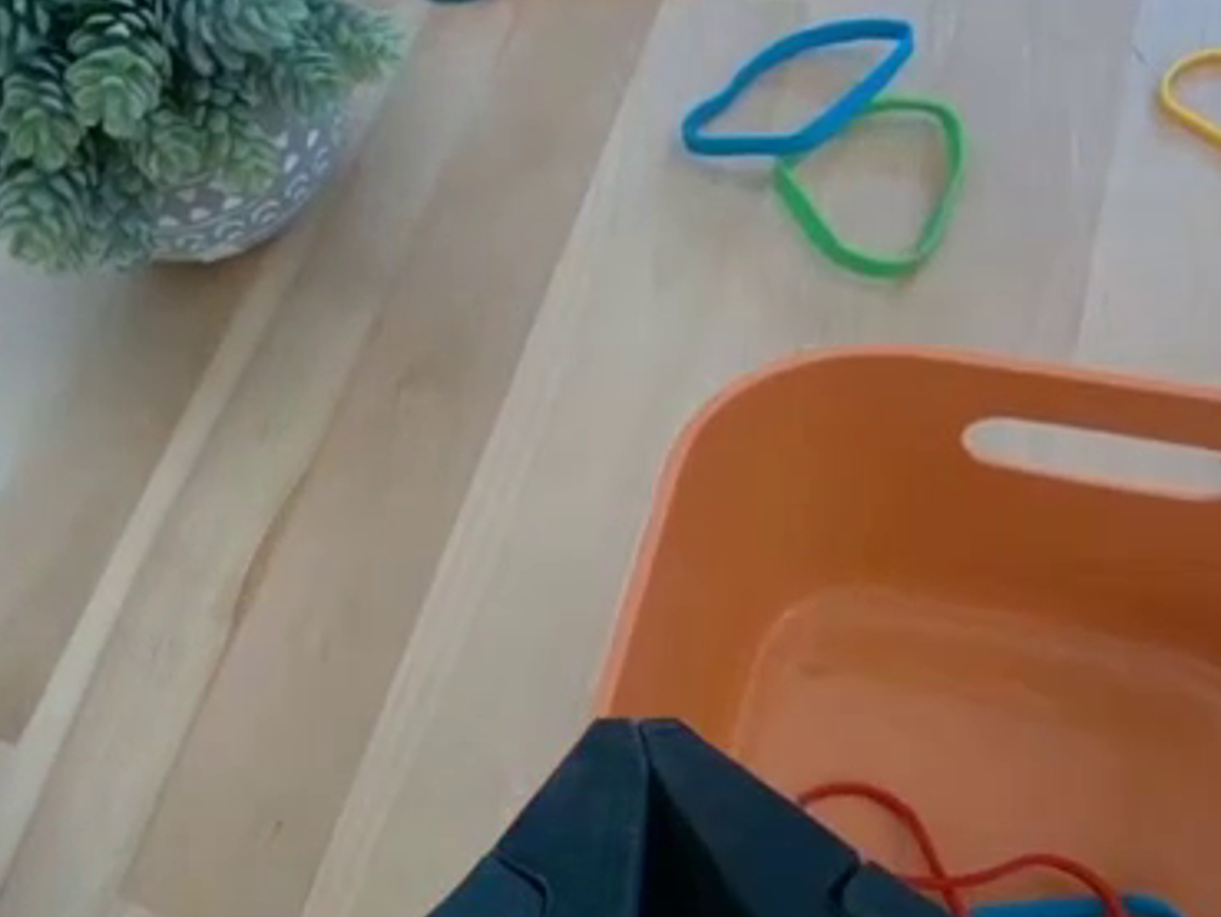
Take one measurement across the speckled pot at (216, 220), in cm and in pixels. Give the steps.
Actual size ≈ 6.5 cm
Opposite edges: (158, 257), (342, 133)
Size in pixels = √((342 − 158)² + (257 − 133)²) = 222 px
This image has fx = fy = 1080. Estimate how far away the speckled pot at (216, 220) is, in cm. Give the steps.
Distance = focal length × actual size / size in pixels = 1080 × 6.5 / 222 = 31.6 cm
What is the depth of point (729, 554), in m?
0.221
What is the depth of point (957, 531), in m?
0.228
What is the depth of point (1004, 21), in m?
0.320
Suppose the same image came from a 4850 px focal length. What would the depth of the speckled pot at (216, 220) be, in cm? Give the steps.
Distance = focal length × actual size / size in pixels = 4850 × 6.5 / 222 = 142.0 cm
